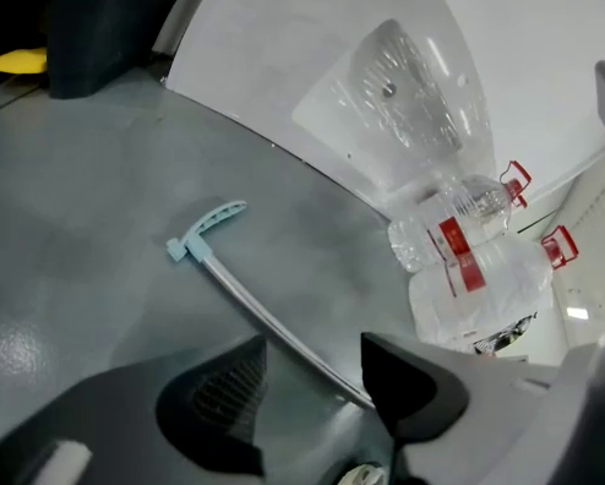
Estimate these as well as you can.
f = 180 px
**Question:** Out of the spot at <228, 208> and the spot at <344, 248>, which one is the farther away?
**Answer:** spot at <344, 248>

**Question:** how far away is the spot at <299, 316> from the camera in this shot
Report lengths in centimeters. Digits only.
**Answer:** 27.6

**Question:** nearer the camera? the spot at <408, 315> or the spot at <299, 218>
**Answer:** spot at <299, 218>

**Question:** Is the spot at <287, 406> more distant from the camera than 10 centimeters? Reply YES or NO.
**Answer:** YES.

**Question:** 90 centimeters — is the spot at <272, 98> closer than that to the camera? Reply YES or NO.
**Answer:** YES.

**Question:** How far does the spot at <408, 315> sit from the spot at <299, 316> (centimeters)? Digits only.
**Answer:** 41.4

